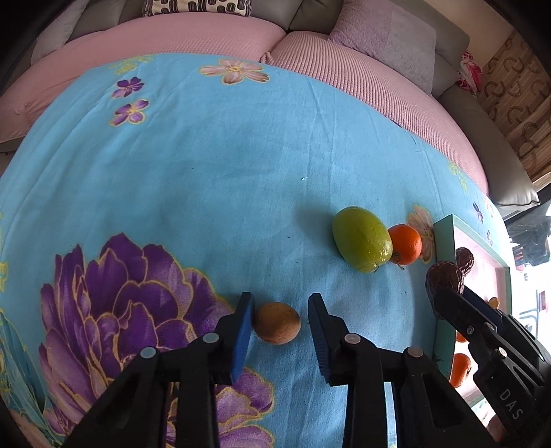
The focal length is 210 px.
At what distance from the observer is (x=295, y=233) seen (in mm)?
153

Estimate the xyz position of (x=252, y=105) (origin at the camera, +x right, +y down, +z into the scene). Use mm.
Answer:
(-27, -142, 184)

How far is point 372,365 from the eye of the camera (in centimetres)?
6.1

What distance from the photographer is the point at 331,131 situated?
0.672ft

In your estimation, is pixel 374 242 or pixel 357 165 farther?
pixel 357 165

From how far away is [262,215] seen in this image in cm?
15.0

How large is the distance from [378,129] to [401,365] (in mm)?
288

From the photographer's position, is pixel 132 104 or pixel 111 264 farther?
pixel 132 104

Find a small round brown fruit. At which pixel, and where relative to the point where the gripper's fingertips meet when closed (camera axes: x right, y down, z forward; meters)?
(277, 323), offset (-0.001, 0.009, -0.021)

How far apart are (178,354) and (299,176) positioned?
6.10 inches

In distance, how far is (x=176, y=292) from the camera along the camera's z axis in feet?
0.374

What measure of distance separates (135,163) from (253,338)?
0.158 m

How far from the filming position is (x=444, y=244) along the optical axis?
182 millimetres

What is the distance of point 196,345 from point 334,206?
146mm

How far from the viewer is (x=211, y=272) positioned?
0.413 ft

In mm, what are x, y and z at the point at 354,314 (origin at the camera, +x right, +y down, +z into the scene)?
(55, 52, 143)

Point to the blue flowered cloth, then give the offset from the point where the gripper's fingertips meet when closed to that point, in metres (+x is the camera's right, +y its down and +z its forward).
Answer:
(206, 165), offset (-0.056, -0.095, 0.019)

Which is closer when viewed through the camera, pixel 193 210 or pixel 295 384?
pixel 295 384

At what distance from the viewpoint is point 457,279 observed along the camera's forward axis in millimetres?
112
